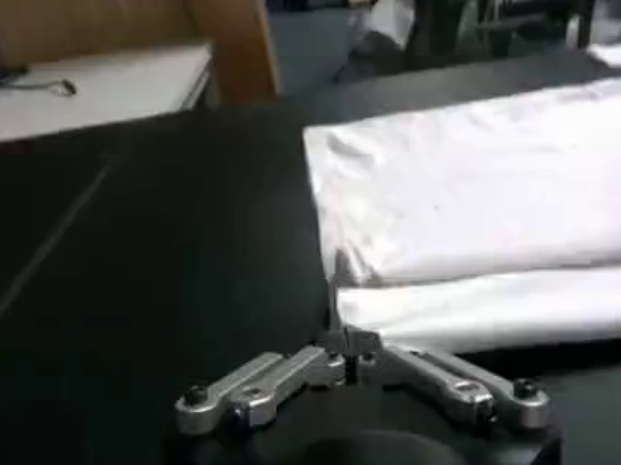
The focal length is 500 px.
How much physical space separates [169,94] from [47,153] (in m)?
0.241

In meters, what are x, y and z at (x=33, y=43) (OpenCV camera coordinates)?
(-0.741, -0.509, 1.330)

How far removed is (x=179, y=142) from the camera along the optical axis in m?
0.579

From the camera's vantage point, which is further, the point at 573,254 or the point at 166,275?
the point at 166,275

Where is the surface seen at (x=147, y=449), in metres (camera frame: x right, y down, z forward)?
(-0.079, 0.106, 0.246)

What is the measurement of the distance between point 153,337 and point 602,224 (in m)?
0.289

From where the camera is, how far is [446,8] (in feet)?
5.168

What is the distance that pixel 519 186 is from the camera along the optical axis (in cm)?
36.6

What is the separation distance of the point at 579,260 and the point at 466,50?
1478 mm

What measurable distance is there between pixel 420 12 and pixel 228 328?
1.740 m

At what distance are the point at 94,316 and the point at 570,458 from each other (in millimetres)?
285

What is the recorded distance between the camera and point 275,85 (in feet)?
3.658

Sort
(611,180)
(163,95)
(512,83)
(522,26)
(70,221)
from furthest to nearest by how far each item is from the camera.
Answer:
(522,26), (163,95), (512,83), (70,221), (611,180)

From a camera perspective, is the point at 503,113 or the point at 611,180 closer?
the point at 611,180

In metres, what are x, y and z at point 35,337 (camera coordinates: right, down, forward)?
(-0.178, 0.068, 0.326)

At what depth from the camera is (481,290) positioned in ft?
0.900

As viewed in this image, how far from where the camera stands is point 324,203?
15.31 inches

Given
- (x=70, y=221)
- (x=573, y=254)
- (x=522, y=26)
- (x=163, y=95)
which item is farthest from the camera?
(x=522, y=26)

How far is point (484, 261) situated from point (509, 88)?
13.16 inches

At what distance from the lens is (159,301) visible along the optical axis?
338 mm

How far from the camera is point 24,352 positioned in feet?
1.035

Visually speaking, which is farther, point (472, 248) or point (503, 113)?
point (503, 113)

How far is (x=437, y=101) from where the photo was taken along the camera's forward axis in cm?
55.8
